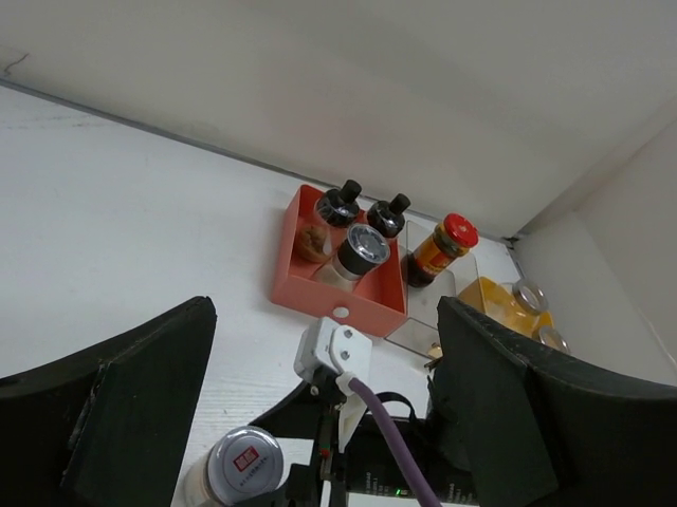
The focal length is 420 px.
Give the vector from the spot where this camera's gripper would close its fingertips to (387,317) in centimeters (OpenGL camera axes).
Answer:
(7.0, -6.4, -42.5)

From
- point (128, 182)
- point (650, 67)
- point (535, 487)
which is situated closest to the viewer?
point (535, 487)

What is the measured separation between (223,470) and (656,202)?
921 mm

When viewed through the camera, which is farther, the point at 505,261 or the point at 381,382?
the point at 505,261

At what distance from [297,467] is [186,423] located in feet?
0.52

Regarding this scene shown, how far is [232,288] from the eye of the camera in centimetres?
53.4

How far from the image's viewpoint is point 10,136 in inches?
19.71

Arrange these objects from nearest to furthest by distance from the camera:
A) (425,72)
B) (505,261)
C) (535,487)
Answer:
(535,487)
(425,72)
(505,261)

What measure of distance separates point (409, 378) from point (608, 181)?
68.8cm

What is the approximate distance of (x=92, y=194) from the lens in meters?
0.51

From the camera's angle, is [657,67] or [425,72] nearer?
[425,72]

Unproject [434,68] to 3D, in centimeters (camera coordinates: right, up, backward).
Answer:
(14.6, 30.2, -64.8)

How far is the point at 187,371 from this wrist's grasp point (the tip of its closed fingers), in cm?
5.1

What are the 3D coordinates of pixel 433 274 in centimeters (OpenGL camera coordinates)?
(15.4, -2.4, -69.7)

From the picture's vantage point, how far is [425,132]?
74.5 centimetres

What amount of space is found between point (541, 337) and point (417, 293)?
209 millimetres

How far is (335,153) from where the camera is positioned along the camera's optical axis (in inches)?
29.45

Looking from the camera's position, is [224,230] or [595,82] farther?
[595,82]

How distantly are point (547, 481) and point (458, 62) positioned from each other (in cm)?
68.6

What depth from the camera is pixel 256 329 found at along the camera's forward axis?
518 millimetres

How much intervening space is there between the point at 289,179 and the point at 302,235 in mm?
159

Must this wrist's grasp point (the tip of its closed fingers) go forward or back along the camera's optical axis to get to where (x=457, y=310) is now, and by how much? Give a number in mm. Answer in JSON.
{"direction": "back", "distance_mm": 20}

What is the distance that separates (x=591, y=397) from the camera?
0.204 feet

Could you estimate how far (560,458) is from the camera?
7.1cm

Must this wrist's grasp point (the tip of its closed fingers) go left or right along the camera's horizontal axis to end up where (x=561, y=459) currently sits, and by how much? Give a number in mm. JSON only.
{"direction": "right", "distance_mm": 44}

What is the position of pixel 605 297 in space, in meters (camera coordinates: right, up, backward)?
(0.557, -0.079, -0.864)

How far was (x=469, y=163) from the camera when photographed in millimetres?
823
